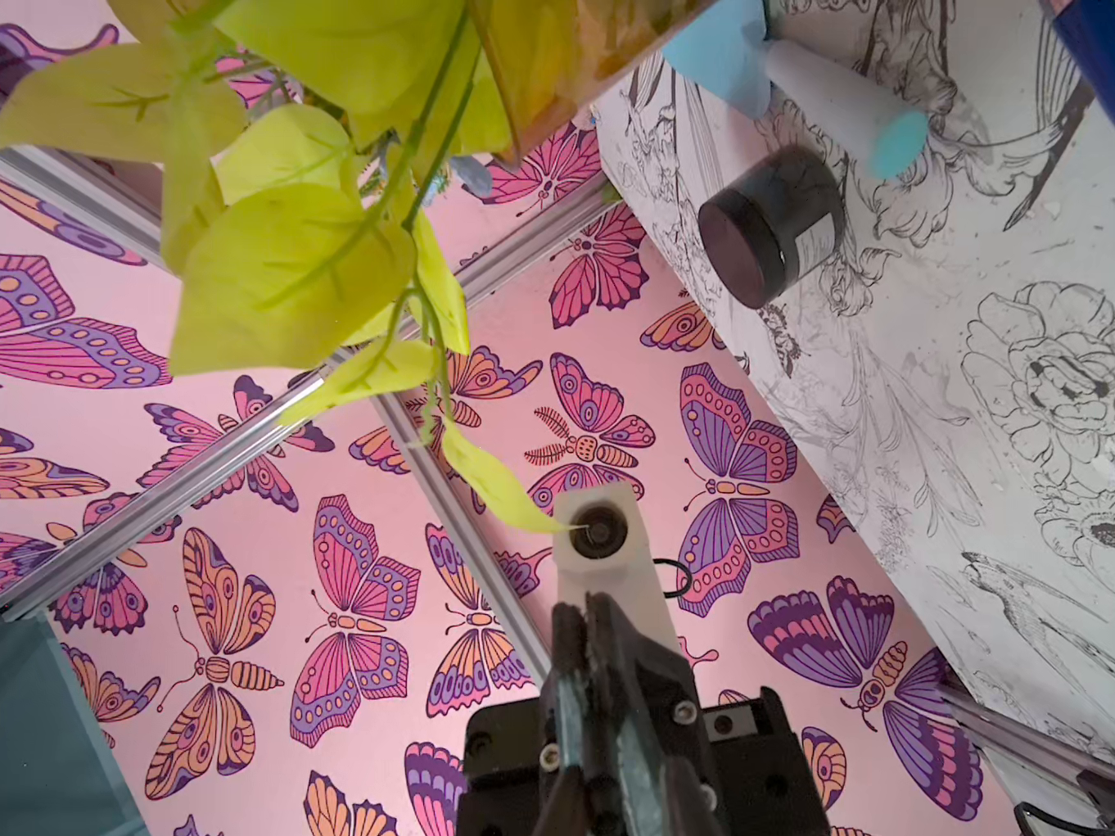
### need width of the black jar located at (774,226)
Use cm.
5.6 cm

